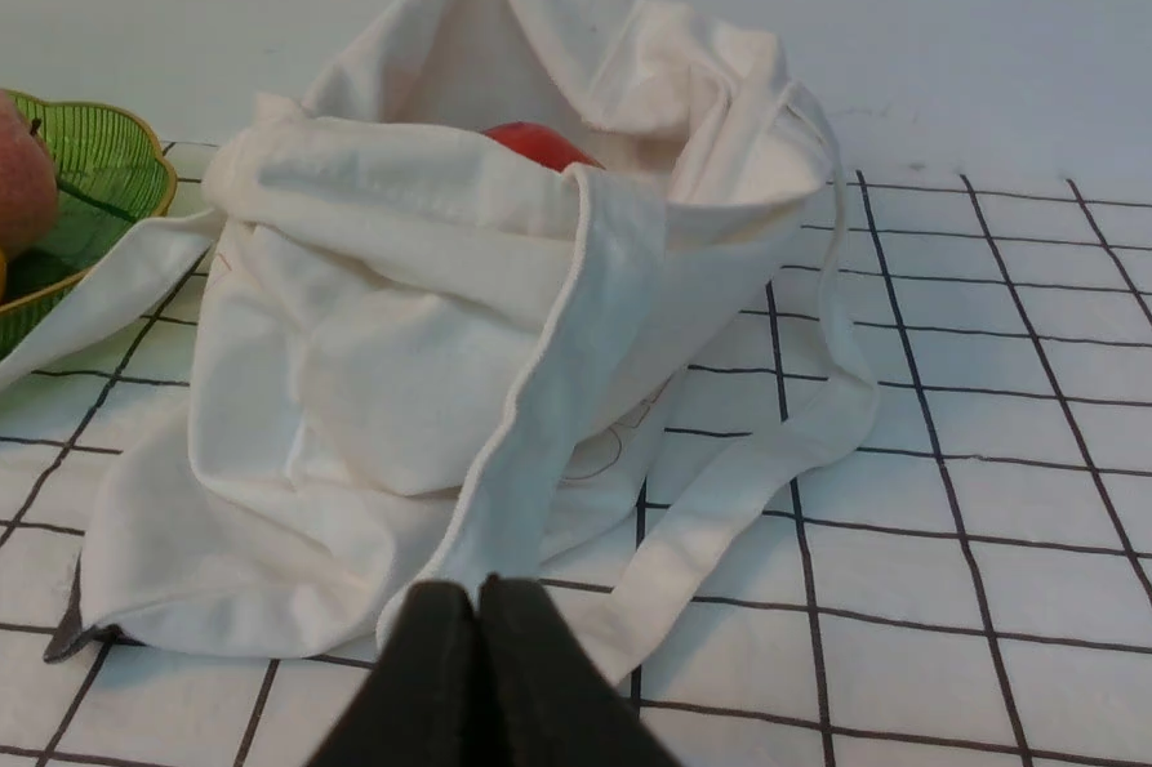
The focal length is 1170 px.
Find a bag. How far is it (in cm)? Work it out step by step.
Location: (467, 302)
Edges: (243, 132), (685, 604)
Size in the image = √((685 − 243)² + (604 − 132)²) = 647 px
Real size ≈ 18.6 cm
Depth = focal length × real size / size in the image = 1170 × 18.6 / 647 = 33.6 cm
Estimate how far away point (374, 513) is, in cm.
33.1
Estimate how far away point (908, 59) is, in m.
0.552
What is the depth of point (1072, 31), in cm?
53.7
